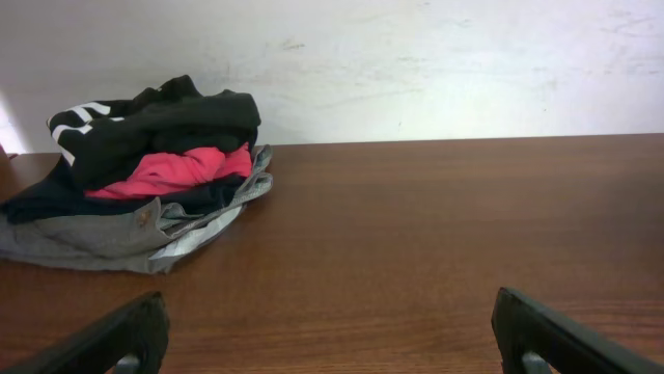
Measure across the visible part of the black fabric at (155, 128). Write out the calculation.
Real size ≈ 21.5 cm
Endpoints: (63, 153), (254, 102)
Apparent size = sqrt((254 - 63)^2 + (153 - 102)^2) = 198 px
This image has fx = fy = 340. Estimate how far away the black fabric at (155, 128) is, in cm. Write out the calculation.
Distance from the camera = focal length * real size / apparent size = 340 * 21.5 / 198 = 36.9 cm
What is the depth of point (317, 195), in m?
0.468
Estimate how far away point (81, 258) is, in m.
0.343
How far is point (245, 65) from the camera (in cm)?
55.5
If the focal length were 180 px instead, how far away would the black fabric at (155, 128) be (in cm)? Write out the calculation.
Distance from the camera = focal length * real size / apparent size = 180 * 21.5 / 198 = 19.5 cm
